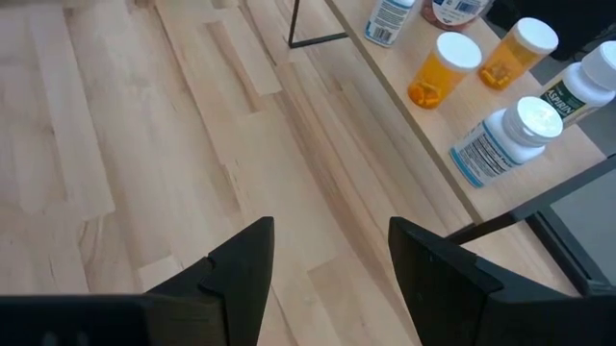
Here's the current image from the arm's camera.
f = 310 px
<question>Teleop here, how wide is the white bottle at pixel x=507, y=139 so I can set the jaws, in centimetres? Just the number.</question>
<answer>4.8</answer>
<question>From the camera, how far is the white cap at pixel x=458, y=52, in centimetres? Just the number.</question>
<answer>28.6</answer>
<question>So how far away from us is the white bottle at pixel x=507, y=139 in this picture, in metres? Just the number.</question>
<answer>0.254</answer>
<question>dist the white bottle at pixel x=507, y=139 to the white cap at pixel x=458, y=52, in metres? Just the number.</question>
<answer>0.094</answer>
